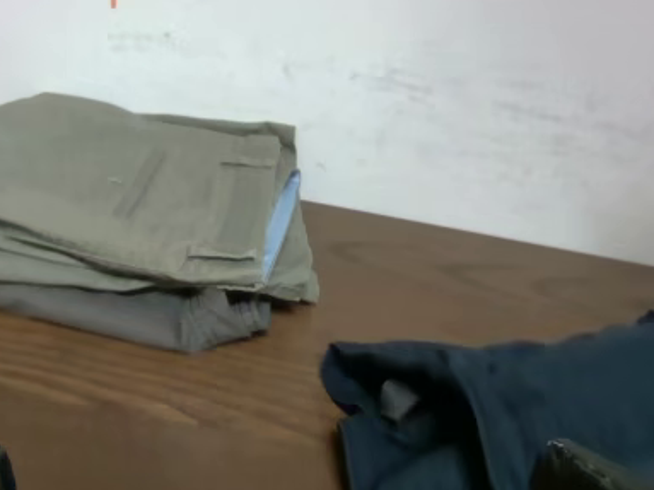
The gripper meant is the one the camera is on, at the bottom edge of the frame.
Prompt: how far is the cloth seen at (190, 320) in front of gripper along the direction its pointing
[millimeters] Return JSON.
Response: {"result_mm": 249}

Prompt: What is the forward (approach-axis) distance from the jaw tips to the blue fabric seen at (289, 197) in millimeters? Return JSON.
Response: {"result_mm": 403}

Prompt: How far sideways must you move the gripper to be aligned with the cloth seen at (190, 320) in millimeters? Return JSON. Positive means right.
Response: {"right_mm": -57}

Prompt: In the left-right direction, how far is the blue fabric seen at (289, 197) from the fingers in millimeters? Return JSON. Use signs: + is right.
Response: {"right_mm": 12}

